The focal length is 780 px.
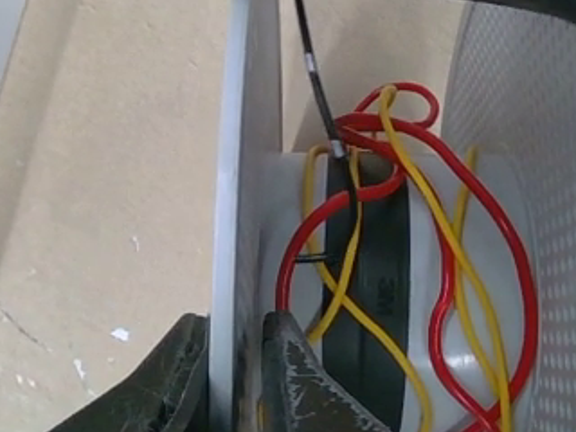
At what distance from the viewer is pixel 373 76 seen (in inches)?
12.25

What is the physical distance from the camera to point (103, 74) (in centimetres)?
31.5

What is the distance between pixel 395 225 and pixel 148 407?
0.298 ft

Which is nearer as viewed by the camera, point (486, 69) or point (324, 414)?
point (324, 414)

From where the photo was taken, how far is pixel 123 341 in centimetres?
31.2

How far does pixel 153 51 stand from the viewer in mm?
314

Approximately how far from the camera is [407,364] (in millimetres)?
170

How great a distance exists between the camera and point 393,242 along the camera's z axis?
0.568 feet

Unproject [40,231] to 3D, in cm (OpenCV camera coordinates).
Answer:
(-10.1, 0.6, 31.4)

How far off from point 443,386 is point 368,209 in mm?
42

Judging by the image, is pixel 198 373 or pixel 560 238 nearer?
pixel 198 373

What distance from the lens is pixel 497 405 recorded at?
0.546 ft

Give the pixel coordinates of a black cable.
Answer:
[308,67]

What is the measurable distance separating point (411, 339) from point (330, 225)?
0.031 metres

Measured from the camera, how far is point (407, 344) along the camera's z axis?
0.560ft

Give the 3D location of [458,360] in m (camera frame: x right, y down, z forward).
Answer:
(0.037, 0.031, 0.168)

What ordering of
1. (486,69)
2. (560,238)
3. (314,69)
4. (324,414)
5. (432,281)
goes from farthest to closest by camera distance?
(314,69)
(486,69)
(432,281)
(560,238)
(324,414)

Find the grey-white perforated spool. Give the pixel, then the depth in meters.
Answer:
[569,213], 0.145 meters

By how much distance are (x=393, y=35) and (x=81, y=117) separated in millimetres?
131
